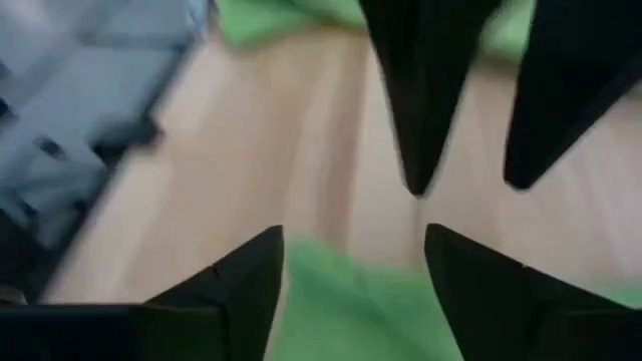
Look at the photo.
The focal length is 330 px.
[request] Horizontal and vertical move so the jaws point at the green towel seen at [364, 315]?
[reply] right: 1.3 centimetres, then down: 7.8 centimetres
[request] How far does the TCP still need to travel forward to reach the level of the green towel seen at [364, 315]?
[reply] 4.9 centimetres
